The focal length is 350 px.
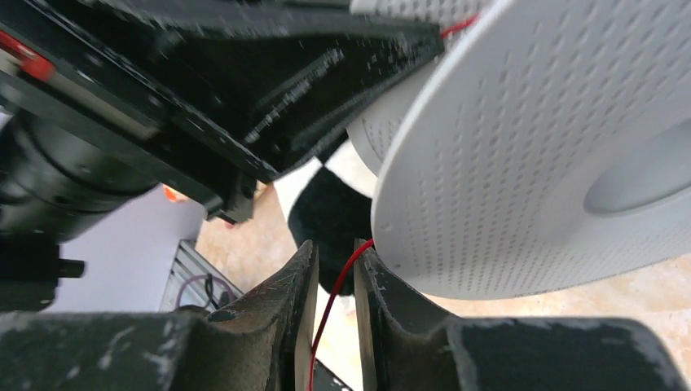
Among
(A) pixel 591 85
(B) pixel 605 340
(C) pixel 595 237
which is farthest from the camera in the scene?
(C) pixel 595 237

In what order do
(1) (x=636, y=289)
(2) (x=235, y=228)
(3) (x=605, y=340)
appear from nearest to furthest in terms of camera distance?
(3) (x=605, y=340), (1) (x=636, y=289), (2) (x=235, y=228)

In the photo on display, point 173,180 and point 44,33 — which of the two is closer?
point 44,33

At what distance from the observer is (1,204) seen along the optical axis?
0.148 meters

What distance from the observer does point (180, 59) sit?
0.113 meters

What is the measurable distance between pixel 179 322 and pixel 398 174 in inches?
2.47

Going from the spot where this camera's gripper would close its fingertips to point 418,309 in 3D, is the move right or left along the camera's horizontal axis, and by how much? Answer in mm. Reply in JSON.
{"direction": "right", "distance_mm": 20}

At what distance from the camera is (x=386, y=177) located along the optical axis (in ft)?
0.288

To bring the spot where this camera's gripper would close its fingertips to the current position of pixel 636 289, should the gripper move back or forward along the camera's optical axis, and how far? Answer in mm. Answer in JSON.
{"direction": "forward", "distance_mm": 130}

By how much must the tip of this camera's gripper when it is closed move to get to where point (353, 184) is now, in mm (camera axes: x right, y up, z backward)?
(10, 32, -148)

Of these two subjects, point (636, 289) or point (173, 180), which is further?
point (636, 289)

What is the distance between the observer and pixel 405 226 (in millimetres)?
108

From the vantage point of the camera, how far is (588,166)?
0.310 feet

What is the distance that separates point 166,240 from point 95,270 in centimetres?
13.5

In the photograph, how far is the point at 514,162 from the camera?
88 mm

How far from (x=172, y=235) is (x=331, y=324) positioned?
459 millimetres

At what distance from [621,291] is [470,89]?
1.019 feet

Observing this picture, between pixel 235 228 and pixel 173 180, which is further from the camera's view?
pixel 235 228

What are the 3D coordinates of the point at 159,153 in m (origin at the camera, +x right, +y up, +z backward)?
(-0.062, 0.015, -0.117)

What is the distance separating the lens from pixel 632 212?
12.3 centimetres

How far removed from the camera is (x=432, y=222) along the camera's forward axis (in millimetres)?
106

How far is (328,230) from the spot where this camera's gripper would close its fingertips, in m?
0.192

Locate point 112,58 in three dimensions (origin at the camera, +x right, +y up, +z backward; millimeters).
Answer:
(-66, 40, -99)

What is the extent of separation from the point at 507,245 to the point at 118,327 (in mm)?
122

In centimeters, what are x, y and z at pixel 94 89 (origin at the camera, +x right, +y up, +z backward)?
(-7.0, 3.0, -9.6)

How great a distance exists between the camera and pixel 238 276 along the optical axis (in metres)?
0.619

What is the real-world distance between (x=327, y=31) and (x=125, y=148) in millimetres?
75
